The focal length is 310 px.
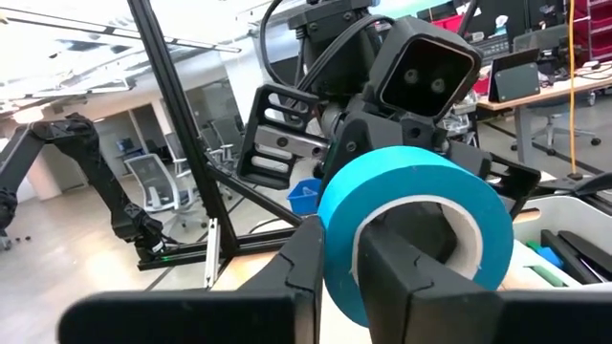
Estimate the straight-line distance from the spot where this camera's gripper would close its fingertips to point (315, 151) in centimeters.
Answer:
7.5

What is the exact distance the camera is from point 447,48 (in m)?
0.170

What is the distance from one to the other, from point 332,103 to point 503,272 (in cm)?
17.3

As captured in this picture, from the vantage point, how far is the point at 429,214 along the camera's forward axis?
0.113 meters

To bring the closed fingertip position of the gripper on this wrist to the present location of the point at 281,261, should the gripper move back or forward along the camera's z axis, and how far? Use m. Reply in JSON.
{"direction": "back", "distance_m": 0.040}

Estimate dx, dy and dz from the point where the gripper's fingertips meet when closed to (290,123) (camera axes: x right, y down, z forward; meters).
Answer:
(-0.020, -0.047, 0.067)

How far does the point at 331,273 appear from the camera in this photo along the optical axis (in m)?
0.098

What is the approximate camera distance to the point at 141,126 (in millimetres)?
4855

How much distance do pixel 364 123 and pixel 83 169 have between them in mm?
798

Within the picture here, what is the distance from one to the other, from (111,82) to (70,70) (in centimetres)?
51.7

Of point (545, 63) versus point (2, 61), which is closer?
point (545, 63)

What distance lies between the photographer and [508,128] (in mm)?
3755

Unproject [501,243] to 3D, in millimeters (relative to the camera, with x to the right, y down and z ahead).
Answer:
(63, 22, 99)

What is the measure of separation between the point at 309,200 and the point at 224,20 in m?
3.493

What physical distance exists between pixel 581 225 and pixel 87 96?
19.218 feet

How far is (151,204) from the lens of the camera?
3350 mm

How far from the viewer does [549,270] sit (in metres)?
0.386

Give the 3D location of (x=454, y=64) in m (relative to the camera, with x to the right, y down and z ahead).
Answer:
(0.085, -0.063, 0.176)

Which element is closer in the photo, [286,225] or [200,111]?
[286,225]

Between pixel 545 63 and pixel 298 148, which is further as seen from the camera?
pixel 545 63

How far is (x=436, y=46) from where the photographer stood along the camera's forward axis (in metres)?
0.170

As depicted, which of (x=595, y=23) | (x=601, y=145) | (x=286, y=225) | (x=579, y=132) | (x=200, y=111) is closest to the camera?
(x=286, y=225)

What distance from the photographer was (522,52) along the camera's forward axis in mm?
1845

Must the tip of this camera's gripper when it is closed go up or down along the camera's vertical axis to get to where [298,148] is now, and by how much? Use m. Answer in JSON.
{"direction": "up", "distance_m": 0.033}

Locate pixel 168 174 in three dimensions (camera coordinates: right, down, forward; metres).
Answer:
(-1.478, 0.008, 3.290)

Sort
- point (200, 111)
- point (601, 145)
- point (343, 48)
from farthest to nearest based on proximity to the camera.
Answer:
point (200, 111) → point (601, 145) → point (343, 48)

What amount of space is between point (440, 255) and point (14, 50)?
5264 millimetres
